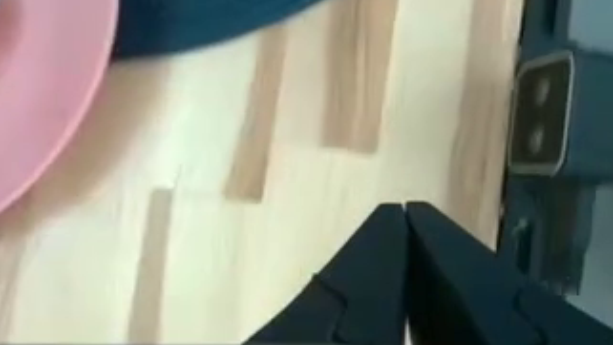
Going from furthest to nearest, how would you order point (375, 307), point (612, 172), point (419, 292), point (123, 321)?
1. point (123, 321)
2. point (612, 172)
3. point (419, 292)
4. point (375, 307)

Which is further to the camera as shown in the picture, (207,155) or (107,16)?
(207,155)

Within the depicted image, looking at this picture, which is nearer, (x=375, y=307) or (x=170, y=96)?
(x=375, y=307)

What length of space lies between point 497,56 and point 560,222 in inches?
3.00

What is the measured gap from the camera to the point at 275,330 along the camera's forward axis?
0.065m

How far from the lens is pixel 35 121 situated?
0.232 metres

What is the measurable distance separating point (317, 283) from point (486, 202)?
0.192 meters

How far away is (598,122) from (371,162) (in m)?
0.089

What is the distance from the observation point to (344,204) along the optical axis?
252 mm

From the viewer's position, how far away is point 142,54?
25.0cm

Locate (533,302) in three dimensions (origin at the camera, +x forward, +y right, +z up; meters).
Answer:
(0.069, 0.025, -0.014)

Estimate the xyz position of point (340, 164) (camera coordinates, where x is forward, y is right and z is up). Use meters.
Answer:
(0.252, 0.014, 0.003)

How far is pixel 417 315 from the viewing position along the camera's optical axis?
9.0cm

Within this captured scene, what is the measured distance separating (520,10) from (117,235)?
190 mm

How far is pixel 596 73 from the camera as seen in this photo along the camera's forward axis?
0.201 metres

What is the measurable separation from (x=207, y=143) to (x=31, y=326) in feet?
0.315

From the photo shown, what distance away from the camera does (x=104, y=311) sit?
9.81 inches

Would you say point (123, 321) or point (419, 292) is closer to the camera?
point (419, 292)

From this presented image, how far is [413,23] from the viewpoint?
0.832 feet

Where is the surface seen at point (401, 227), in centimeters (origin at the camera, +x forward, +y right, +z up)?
(9.4, 1.5, -0.8)

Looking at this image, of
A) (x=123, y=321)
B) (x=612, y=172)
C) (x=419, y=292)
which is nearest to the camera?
(x=419, y=292)

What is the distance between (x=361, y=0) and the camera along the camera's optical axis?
0.830 feet

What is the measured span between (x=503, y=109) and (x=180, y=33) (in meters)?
0.137
